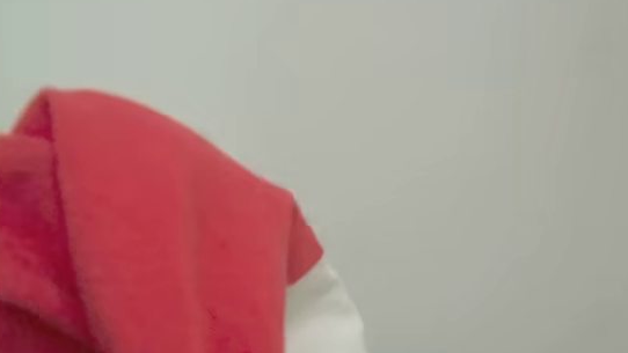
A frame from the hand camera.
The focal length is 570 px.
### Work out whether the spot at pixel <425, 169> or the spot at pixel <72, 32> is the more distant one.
the spot at pixel <425, 169>

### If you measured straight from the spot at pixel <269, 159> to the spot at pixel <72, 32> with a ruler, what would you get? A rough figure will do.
19 cm

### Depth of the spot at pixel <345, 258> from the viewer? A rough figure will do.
56 cm

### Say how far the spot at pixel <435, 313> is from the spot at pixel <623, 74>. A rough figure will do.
31 cm

